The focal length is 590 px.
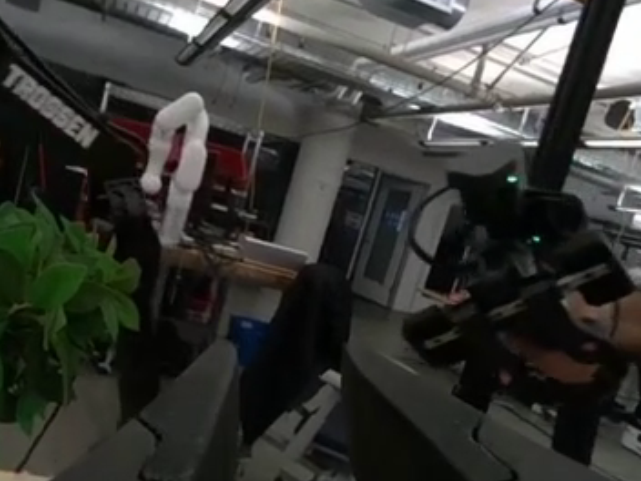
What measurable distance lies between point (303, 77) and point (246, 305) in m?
2.623

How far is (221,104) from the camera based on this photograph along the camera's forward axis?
5308mm

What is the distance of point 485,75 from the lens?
17.045 ft

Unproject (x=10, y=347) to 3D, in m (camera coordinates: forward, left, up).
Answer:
(0.308, 0.174, -0.060)

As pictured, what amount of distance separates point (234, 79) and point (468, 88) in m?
2.013

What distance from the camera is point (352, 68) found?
17.375 feet

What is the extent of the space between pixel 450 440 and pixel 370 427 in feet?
0.064

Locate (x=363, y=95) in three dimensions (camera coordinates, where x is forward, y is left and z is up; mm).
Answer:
(5575, -369, 1317)

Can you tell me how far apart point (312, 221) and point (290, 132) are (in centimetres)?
84.1

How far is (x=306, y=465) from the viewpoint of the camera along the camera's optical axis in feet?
8.145

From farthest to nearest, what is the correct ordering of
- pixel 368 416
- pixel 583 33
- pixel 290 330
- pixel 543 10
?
pixel 543 10, pixel 290 330, pixel 583 33, pixel 368 416

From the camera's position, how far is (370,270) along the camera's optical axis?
18.663 ft

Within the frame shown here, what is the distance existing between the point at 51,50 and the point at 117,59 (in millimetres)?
559

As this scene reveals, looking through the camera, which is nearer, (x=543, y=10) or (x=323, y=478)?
(x=323, y=478)

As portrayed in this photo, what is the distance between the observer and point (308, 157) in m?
5.528

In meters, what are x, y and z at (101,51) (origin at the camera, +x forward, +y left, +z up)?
(4.984, 1.901, 1.639)

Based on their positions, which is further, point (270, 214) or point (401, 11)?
point (270, 214)

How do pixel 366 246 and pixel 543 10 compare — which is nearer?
pixel 543 10

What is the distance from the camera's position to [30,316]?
0.307 metres

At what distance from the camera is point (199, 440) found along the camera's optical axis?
0.217ft

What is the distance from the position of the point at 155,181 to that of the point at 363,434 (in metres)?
2.459

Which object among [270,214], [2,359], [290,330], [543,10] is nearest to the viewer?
[2,359]

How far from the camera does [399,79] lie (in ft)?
17.664
